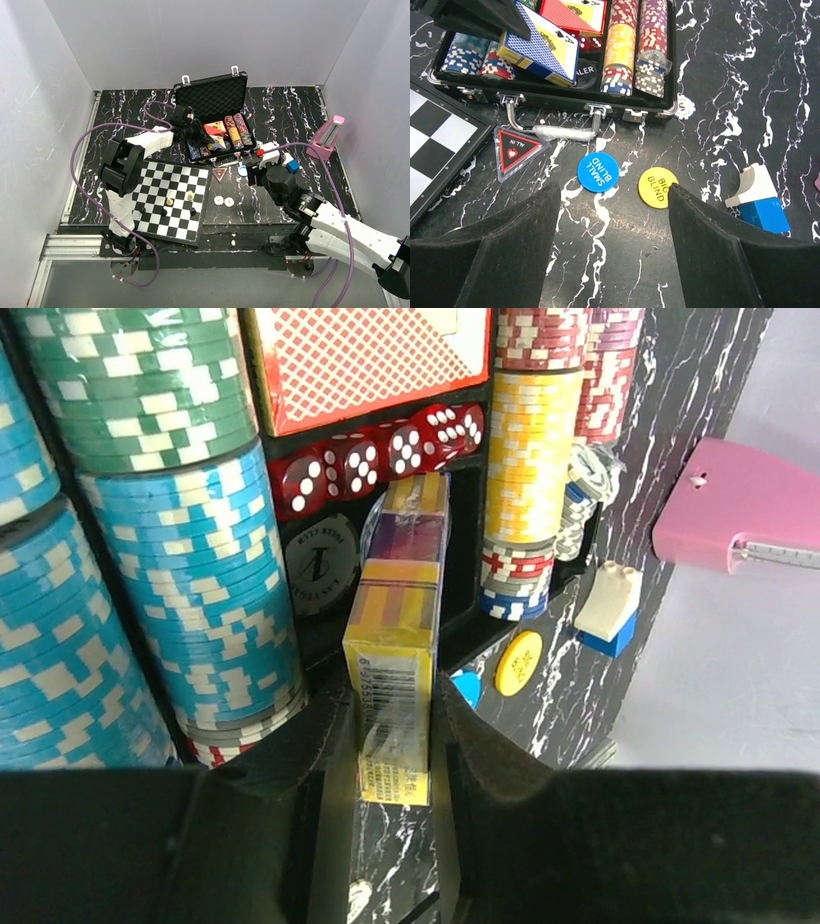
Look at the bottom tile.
Input: For a two-finger grasp, how wide is the card deck at (398, 616)?
Output: ~21 mm
Input: Next: overall length of the card deck at (398, 616).
Output: ~102 mm
Input: quick check: the card deck at (398, 616) or the red dice at (372, 456) closer to cam?
Output: the card deck
Input: The card deck at (398, 616) from the red dice at (372, 456), distance?
Output: ~64 mm
